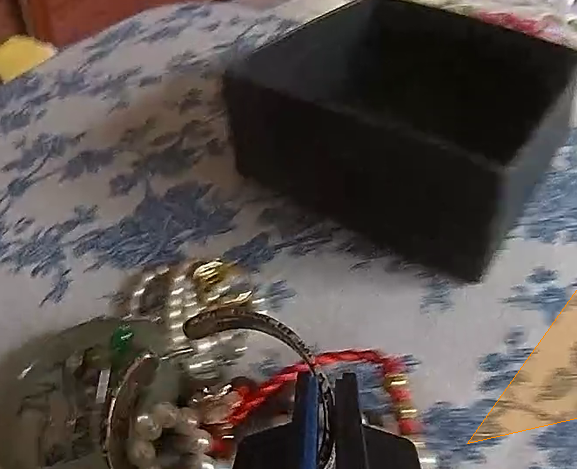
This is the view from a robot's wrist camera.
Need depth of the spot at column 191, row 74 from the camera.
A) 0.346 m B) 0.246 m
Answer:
A) 0.346 m
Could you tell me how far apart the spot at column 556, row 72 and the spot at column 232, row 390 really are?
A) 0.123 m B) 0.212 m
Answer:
B) 0.212 m
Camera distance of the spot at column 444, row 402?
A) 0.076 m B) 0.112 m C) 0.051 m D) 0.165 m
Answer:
D) 0.165 m
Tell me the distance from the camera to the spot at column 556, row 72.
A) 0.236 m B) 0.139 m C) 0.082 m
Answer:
A) 0.236 m
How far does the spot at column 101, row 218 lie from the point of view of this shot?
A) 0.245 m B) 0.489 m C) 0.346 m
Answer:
A) 0.245 m
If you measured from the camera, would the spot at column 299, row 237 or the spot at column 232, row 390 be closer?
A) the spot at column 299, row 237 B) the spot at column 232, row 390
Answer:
B) the spot at column 232, row 390
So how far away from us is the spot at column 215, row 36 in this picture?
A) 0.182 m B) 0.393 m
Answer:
B) 0.393 m
